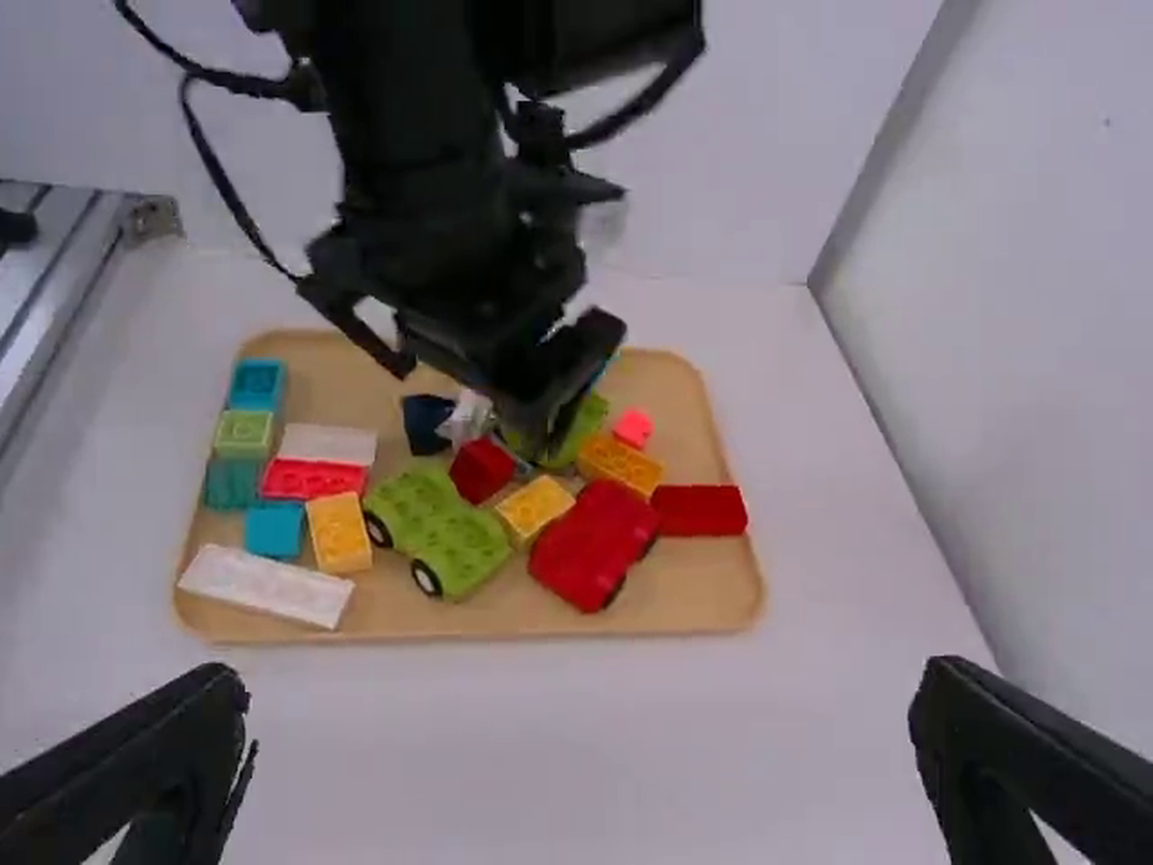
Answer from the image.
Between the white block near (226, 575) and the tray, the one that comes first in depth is the white block.
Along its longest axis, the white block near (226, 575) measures 10 centimeters.
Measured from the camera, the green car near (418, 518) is 46 centimeters away.
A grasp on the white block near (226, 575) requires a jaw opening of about 3 centimeters.
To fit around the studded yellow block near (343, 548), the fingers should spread 3 centimeters.
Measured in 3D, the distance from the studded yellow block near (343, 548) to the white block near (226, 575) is 7 centimeters.
